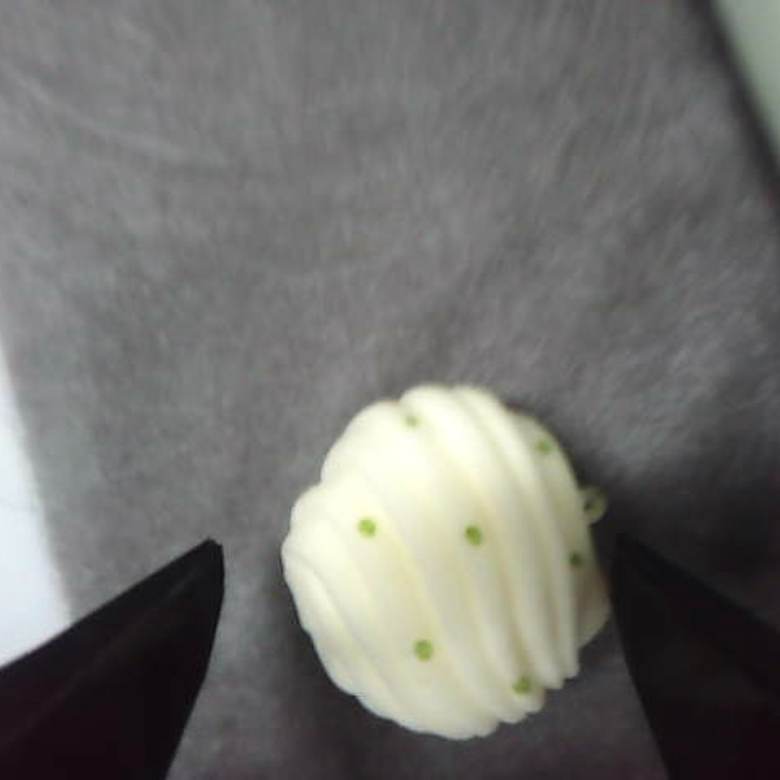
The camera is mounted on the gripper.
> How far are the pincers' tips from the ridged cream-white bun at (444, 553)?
14 millimeters
